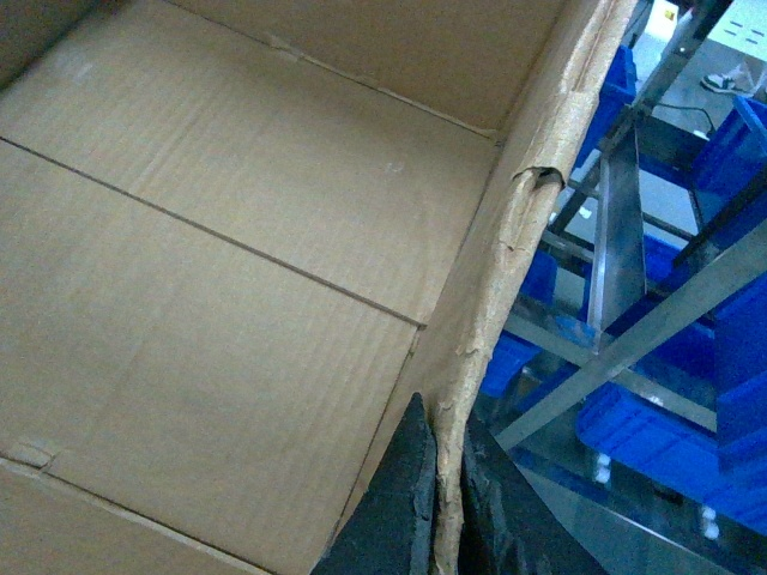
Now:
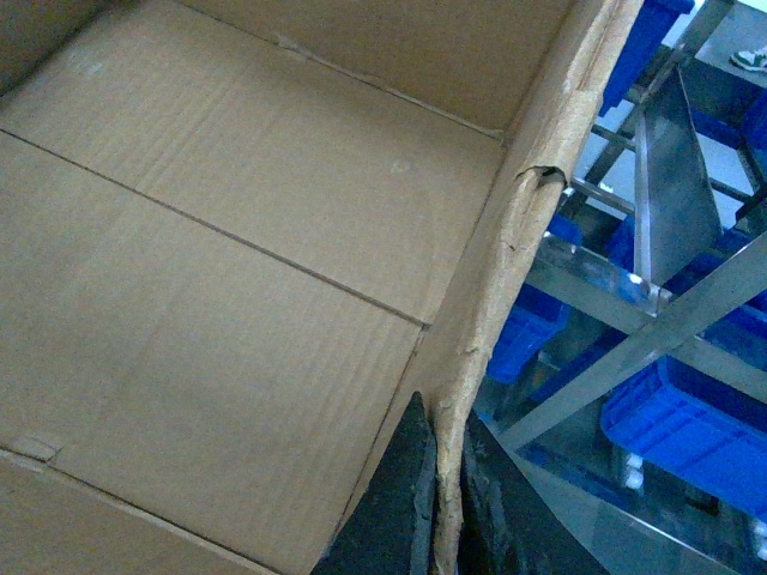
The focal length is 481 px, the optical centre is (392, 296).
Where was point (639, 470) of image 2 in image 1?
[607, 467]
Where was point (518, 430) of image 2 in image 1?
[506, 435]
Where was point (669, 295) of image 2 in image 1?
[609, 337]
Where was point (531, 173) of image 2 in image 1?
moved
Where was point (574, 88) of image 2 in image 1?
moved
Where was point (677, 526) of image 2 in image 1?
[639, 513]
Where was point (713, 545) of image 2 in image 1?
[669, 528]
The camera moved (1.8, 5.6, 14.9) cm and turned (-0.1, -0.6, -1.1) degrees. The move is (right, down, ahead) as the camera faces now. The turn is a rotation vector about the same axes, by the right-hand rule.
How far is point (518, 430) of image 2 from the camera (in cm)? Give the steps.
In image 1: (506, 435)
Lens distortion: small
Without the rotation = (506, 435) rotated by (0.1, 0.6, 1.1) degrees = (509, 437)
Disparity in x = 509 - 518 = -9 px, too small to triangulate
Estimated depth ≈ 71.5 cm
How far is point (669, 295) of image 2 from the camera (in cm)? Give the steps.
In image 1: (609, 337)
Lens distortion: small
Without the rotation = (609, 337) rotated by (0.1, 0.6, 1.1) degrees = (614, 341)
Disparity in x = 614 - 669 = -55 px
Pixels from centre = 614 - 392 = 222 px
Depth = (focal length · move right - pixels from centre · move ahead) / disparity = (481 · 1.8 - 222 · 14.9) / (-55) = (865.8 - 3307.8) / (-55) = -2442 / (-55) = 44.4 cm
